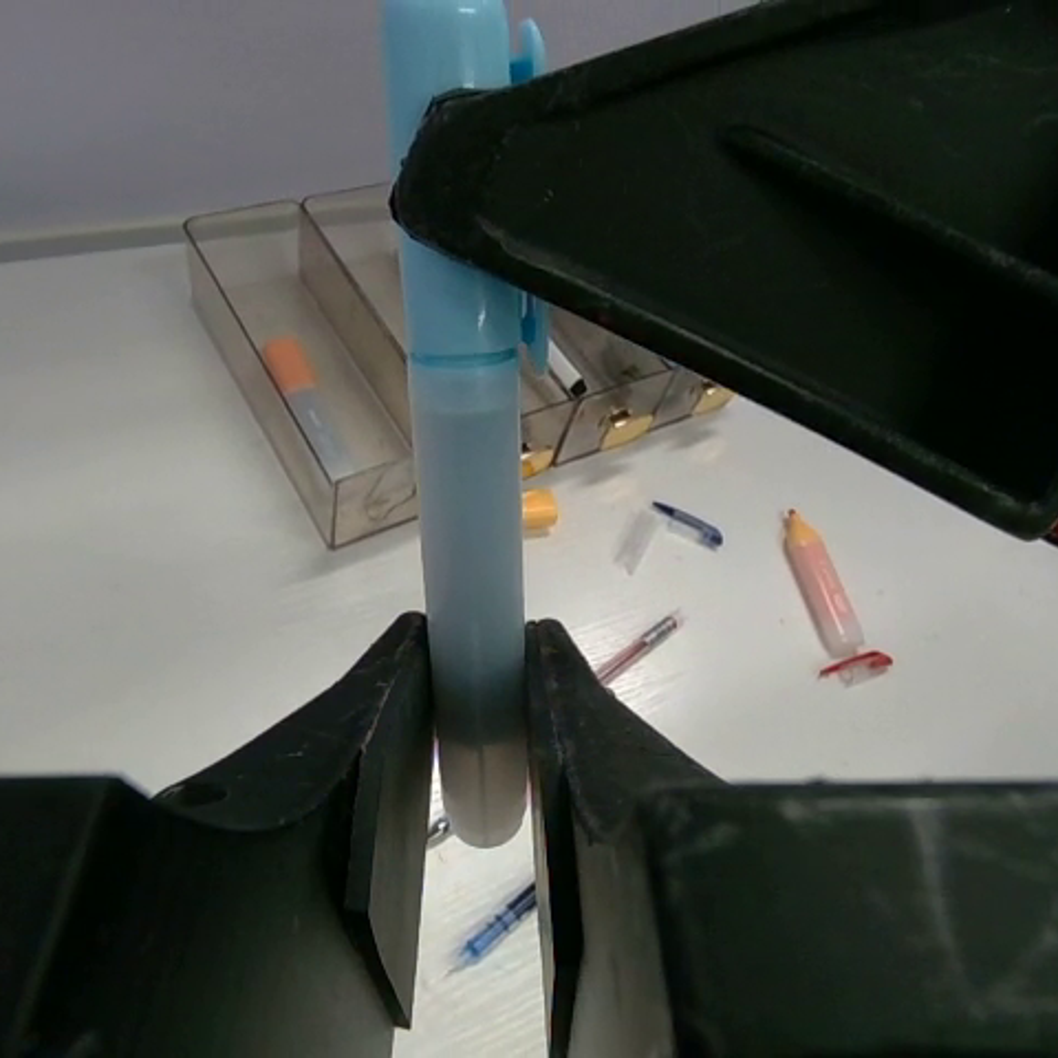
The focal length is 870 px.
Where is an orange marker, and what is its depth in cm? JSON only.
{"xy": [829, 607], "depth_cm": 53.8}
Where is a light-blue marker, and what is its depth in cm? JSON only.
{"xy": [444, 45], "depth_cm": 9.2}
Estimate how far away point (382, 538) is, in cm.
50.1
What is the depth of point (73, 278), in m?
0.56
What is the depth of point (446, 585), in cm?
11.9
